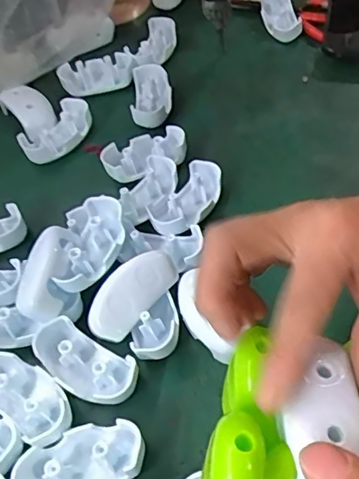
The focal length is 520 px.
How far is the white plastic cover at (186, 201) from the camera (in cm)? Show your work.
Endpoints: (220, 167), (157, 232)
True size ≈ 6.7 cm
Size in the image = √((220 - 157)² + (232 - 167)²) = 91 px
Depth = focal length × true size / size in the image = 520 × 6.7 / 91 = 38.3 cm
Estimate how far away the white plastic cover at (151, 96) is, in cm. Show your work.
Endpoints: (151, 64), (151, 128)
True size ≈ 5.7 cm
Size in the image = 128 - 64 = 64 px
Depth = focal length × true size / size in the image = 520 × 5.7 / 64 = 46.3 cm
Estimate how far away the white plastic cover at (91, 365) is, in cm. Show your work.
Endpoints: (35, 335), (132, 393)
True size ≈ 6.9 cm
Size in the image = √((132 - 35)² + (393 - 335)²) = 113 px
Depth = focal length × true size / size in the image = 520 × 6.9 / 113 = 31.8 cm
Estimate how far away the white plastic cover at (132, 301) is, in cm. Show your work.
Endpoints: (167, 254), (93, 334)
True size ≈ 6.9 cm
Size in the image = √((167 - 93)² + (334 - 254)²) = 109 px
Depth = focal length × true size / size in the image = 520 × 6.9 / 109 = 32.9 cm
